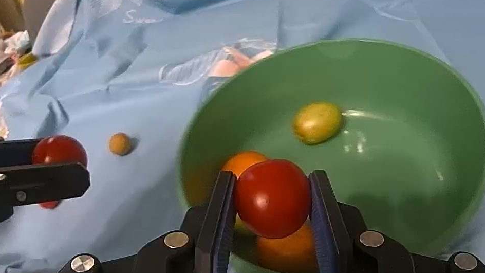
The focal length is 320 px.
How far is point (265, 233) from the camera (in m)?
0.104
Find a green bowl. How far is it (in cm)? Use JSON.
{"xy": [409, 157], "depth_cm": 23.9}
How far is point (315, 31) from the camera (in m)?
0.430
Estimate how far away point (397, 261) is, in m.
0.068
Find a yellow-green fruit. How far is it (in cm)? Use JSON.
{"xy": [318, 122], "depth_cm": 27.0}
